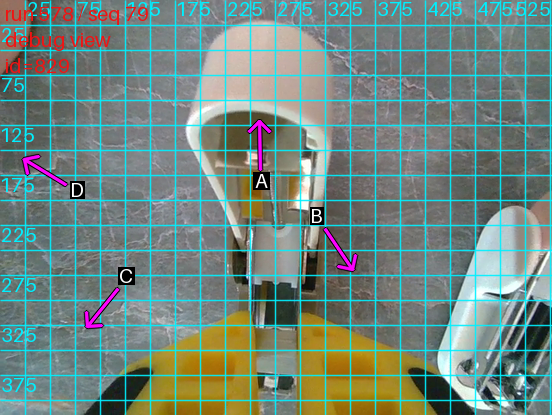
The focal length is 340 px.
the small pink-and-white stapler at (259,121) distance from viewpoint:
5 cm
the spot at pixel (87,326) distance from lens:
13 cm
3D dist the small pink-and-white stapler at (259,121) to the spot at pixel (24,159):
11 cm
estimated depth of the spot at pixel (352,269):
12 cm
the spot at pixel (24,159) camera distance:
12 cm
